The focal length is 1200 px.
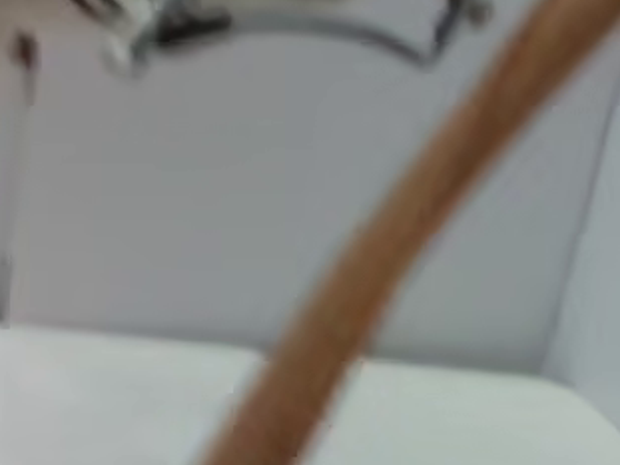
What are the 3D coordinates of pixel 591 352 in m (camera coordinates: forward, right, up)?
(0.777, 0.182, -0.077)

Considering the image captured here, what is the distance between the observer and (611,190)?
0.785m

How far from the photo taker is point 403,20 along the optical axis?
0.725m

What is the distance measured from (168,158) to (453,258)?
203mm

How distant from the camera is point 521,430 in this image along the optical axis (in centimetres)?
67.2

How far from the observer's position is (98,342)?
69.2 cm

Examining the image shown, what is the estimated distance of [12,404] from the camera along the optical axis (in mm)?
580

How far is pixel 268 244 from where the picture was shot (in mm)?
750

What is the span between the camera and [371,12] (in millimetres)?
719

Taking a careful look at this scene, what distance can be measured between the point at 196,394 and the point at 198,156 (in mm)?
155

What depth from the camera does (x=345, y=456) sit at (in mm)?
591

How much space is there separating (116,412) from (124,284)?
0.486 ft

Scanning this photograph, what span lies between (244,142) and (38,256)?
0.457 ft

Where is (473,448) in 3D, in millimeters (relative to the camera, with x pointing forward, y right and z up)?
(631, 87, -114)

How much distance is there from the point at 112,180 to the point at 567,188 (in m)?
0.299

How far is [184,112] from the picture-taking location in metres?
0.716

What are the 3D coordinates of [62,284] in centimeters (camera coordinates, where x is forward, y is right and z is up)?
(72.2, -14.8, -3.1)

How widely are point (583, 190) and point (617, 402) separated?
0.150m
